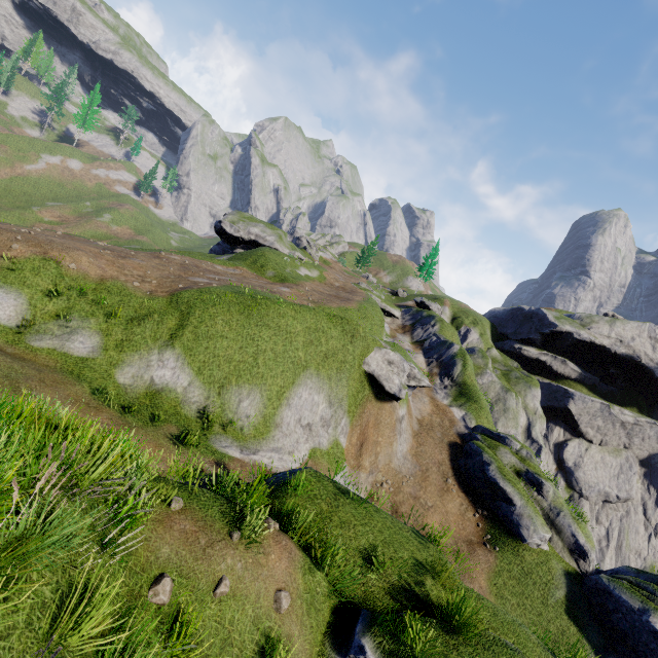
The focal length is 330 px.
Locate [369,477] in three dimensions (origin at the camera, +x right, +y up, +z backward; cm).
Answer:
(227, -831, -1841)

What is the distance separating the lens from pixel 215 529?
587 cm

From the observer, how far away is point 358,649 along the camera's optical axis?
227 inches

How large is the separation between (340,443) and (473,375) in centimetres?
1831

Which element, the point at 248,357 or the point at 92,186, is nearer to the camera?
the point at 248,357

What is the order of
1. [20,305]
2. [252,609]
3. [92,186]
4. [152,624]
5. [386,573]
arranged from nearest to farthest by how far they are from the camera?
[152,624], [252,609], [386,573], [20,305], [92,186]

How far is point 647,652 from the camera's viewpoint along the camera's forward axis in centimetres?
1348

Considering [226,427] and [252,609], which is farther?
[226,427]

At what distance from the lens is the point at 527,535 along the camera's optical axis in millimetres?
17109

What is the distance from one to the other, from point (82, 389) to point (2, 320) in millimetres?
4449

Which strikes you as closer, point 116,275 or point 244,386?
point 244,386

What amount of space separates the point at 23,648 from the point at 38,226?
7621 cm

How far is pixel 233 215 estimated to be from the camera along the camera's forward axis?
154ft

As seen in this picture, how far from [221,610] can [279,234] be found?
44387 mm

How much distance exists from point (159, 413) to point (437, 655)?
1176 cm

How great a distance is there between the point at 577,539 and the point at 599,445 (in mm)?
36110

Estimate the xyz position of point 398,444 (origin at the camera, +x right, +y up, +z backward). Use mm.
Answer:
(4262, -7103, -20203)

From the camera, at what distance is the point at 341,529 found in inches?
313

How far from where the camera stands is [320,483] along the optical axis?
352 inches

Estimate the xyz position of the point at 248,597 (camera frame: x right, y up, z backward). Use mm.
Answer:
(-1348, -4491, -5496)

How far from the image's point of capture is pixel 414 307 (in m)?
49.0

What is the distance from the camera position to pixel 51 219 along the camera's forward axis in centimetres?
6125

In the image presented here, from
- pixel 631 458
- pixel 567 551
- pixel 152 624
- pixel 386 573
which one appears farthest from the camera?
pixel 631 458
